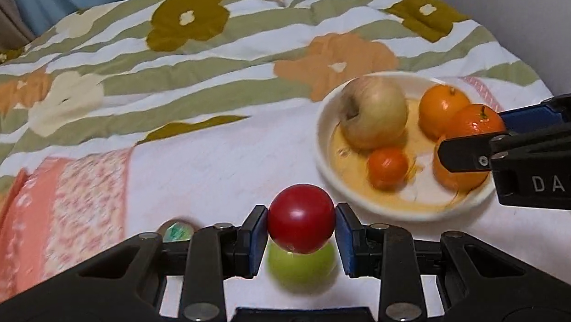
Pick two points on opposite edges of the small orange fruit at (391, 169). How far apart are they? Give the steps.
True size ≈ 3.9 cm
Edges: (367, 172), (408, 167)
Size in the image = √((408 − 367)² + (172 − 167)²) = 41 px
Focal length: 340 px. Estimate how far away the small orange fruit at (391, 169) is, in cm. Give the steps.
Depth = focal length × true size ÷ size in the image = 340 × 3.9 ÷ 41 = 32.3 cm
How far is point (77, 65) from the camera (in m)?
0.840
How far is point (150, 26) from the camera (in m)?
0.922
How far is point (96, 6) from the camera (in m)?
1.030
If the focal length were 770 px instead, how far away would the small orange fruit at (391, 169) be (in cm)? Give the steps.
Depth = focal length × true size ÷ size in the image = 770 × 3.9 ÷ 41 = 73.2 cm
